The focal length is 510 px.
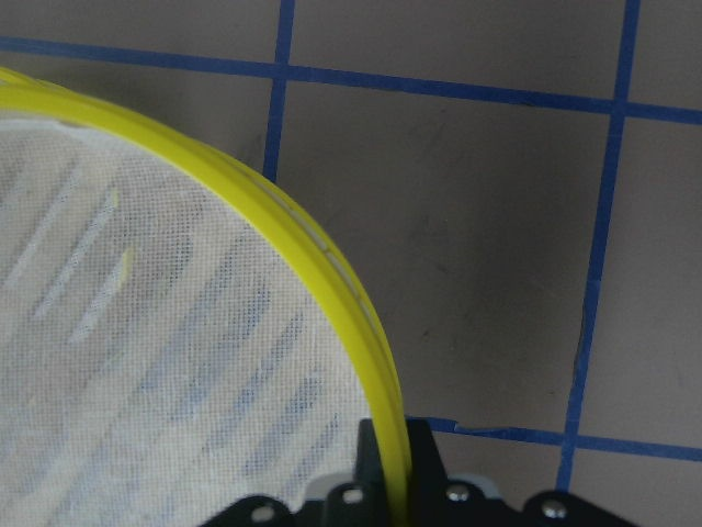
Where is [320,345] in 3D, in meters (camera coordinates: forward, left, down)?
(0.148, 0.011, 0.025)

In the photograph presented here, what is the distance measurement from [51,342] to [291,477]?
8.5 centimetres

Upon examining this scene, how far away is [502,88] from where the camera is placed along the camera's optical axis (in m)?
0.348

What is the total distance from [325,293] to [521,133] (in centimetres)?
28.0

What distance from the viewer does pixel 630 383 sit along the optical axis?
36.3 cm

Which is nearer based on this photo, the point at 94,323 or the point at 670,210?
the point at 94,323

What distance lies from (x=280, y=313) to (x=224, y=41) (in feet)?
0.893

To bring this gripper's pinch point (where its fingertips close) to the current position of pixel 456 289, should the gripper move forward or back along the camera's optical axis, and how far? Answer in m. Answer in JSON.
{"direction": "forward", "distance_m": 0.202}

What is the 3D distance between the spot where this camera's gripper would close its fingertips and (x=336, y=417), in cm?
2.4

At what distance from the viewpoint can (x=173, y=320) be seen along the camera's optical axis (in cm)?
15.3

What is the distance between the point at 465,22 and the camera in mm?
345

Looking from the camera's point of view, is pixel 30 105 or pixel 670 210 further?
pixel 670 210

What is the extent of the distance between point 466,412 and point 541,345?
72 millimetres

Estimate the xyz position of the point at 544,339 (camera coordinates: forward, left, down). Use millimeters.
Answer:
(363, -134, 57)

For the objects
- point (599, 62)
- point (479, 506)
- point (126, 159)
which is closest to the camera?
point (479, 506)

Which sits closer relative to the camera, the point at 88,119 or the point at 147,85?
the point at 88,119

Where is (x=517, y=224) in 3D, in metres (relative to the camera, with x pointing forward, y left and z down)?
(0.356, -0.112, -0.025)

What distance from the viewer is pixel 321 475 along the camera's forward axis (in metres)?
0.154

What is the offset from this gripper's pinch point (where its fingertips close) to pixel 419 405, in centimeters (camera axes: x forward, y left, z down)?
(21.0, -3.4, 4.6)

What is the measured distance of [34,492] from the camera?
0.161 m

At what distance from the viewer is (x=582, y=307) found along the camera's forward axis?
0.360 metres

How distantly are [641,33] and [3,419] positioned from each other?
0.410 meters

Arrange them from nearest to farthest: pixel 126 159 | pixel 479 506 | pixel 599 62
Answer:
pixel 479 506 → pixel 126 159 → pixel 599 62

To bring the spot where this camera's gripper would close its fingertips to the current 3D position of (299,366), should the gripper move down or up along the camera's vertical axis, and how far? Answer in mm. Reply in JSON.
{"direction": "up", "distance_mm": 29}

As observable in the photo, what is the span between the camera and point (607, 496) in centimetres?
37.1

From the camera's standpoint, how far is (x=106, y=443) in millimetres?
159

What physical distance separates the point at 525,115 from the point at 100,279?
0.295 metres
